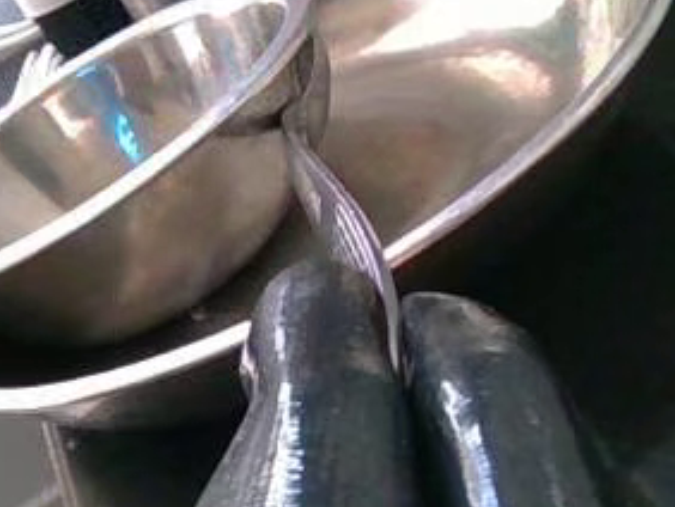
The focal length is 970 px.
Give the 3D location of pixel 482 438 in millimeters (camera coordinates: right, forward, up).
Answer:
(10, 68, -13)

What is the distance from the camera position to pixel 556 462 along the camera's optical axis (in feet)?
0.213

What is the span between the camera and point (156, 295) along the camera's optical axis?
19.7 cm

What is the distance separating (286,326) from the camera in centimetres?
7.9

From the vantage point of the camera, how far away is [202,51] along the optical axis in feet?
0.860

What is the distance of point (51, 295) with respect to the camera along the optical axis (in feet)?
0.618

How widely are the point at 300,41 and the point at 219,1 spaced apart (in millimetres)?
75

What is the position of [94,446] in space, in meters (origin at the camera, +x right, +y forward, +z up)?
(-0.046, 0.181, -0.037)

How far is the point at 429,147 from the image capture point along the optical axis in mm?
223

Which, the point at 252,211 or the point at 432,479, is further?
the point at 252,211

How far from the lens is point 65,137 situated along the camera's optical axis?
26.3 cm

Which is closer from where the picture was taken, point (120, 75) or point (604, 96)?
point (604, 96)

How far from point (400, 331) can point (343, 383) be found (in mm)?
21

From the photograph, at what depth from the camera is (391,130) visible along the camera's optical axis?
0.776 feet

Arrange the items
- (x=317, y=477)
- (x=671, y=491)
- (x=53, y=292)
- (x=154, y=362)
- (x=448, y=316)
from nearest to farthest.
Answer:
(x=317, y=477), (x=448, y=316), (x=671, y=491), (x=154, y=362), (x=53, y=292)

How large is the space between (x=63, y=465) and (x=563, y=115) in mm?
113

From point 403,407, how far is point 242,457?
1.4cm

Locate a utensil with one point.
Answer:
(329,221)
